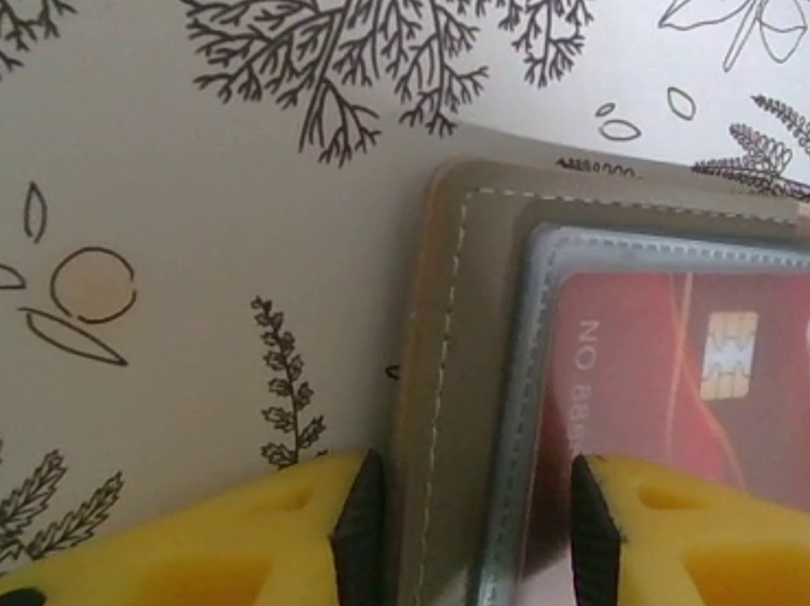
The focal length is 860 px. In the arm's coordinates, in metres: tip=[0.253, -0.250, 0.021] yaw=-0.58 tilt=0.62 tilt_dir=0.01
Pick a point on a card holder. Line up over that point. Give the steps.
Card holder: at (452, 377)
Where the gripper would land: (479, 492)
Error right in the picture ~ -0.004 m
Error up in the picture ~ 0.014 m
Picture right, in the arm's axes = (cos(yaw), sin(yaw)) = (cos(-0.58), sin(-0.58)) = (0.836, -0.548)
Picture up, in the arm's axes = (-sin(yaw), cos(yaw)) = (0.548, 0.836)
Move = error right * picture right + error up * picture up = -0.004 * (0.836, -0.548) + 0.014 * (0.548, 0.836) = (0.004, 0.014) m
New position = tip + move = (0.253, -0.250) + (0.004, 0.014) = (0.257, -0.236) m
Distance to move = sqrt(0.004**2 + 0.014**2) = 0.015 m
Lined up to begin with (within 0.02 m)? 0.015 < 0.02, so yes
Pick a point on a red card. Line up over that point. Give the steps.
Red card: at (697, 377)
Where the gripper would land: (479, 492)
Error right in the picture ~ 0.028 m
Error up in the picture ~ 0.008 m
Picture right, in the arm's axes = (cos(yaw), sin(yaw)) = (cos(-0.58), sin(-0.58)) = (0.836, -0.548)
Picture up, in the arm's axes = (-sin(yaw), cos(yaw)) = (0.548, 0.836)
Move = error right * picture right + error up * picture up = 0.028 * (0.836, -0.548) + 0.008 * (0.548, 0.836) = (0.028, -0.009) m
New position = tip + move = (0.253, -0.250) + (0.028, -0.009) = (0.281, -0.259) m
Distance to move = sqrt(0.028**2 + (-0.009)**2) = 0.029 m
Lined up to begin with (within 0.02 m)? 0.029 >= 0.02, so no
